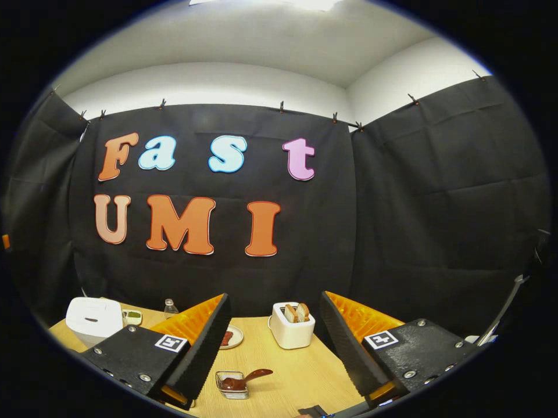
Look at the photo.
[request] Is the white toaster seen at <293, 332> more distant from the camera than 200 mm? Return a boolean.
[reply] True
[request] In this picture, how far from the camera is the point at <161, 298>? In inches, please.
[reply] 28.0 in, roughly.
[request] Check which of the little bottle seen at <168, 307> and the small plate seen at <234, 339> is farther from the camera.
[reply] The small plate is further.
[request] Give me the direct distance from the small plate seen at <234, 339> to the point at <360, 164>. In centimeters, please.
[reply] I'd say 125.9 cm.
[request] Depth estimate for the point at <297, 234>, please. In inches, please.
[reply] Maybe 36.8 in.
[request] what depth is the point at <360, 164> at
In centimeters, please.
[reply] Maybe 107.0 cm.
